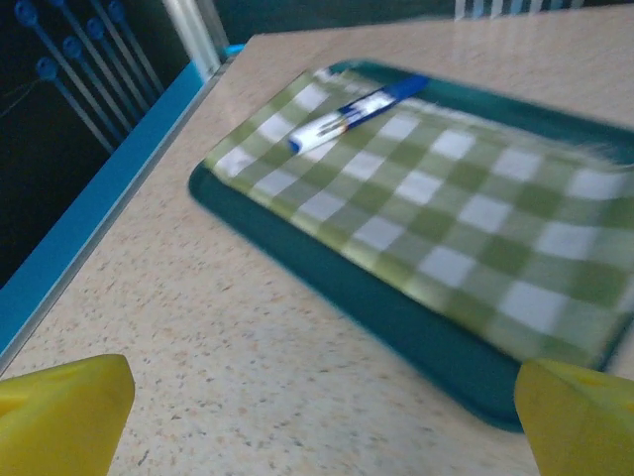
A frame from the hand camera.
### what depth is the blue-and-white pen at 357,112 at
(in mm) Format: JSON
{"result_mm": 318}

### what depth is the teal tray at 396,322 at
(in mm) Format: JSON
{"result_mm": 209}

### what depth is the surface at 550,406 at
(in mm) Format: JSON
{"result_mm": 80}

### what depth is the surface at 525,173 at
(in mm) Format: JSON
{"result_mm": 257}

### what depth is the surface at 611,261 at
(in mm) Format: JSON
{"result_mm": 202}

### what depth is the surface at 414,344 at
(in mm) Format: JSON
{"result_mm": 199}

